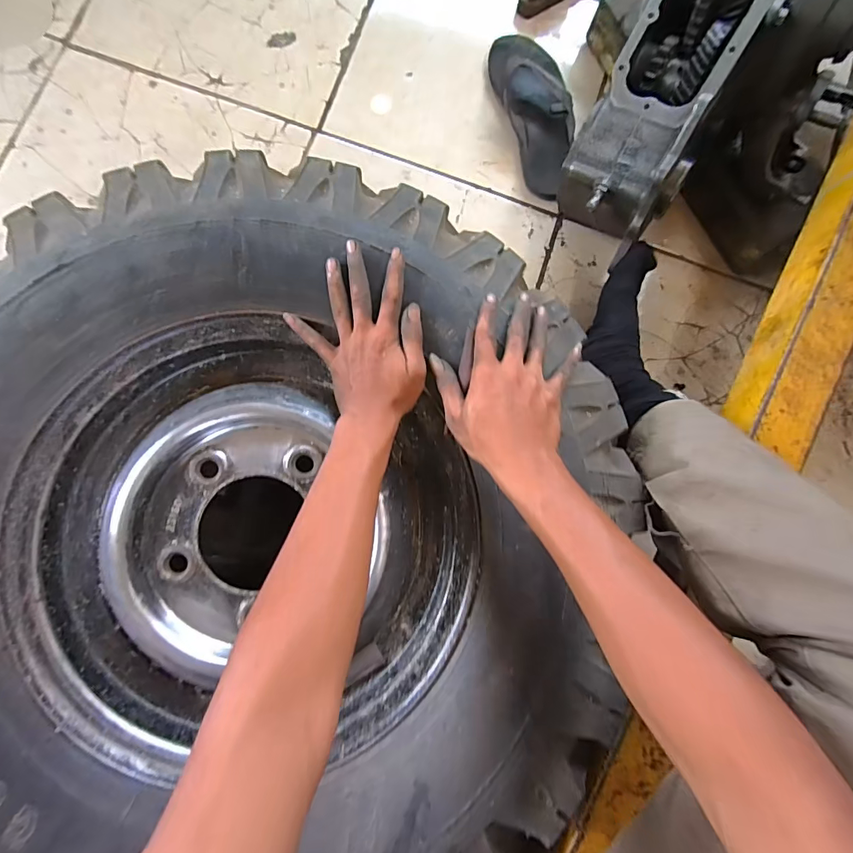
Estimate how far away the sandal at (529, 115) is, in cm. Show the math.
Edge pixels: (499, 37), (556, 199)
Real size ≈ 26.0 cm
Apparent size = √((556 − 499)² + (199 − 37)²) = 172 px
Focal length ≈ 430 px
Depth = focal length × real size / apparent size = 430 × 26.0 / 172 = 65.0 cm
